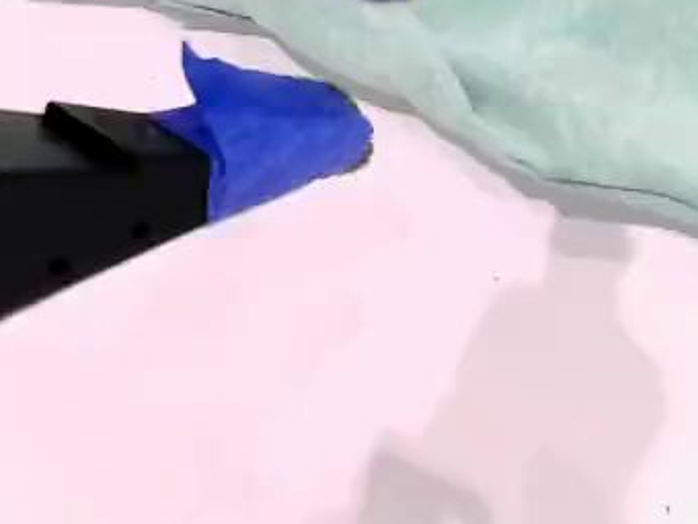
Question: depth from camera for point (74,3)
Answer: 21.8 cm

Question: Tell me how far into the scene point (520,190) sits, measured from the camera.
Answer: 16.7 cm

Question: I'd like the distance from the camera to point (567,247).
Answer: 16.1 cm

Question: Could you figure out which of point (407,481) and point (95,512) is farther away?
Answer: point (95,512)

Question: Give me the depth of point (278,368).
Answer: 19.7 cm

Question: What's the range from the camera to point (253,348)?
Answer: 20.0 cm

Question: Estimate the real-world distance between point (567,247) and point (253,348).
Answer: 8.1 cm

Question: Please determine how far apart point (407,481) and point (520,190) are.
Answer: 6.8 cm

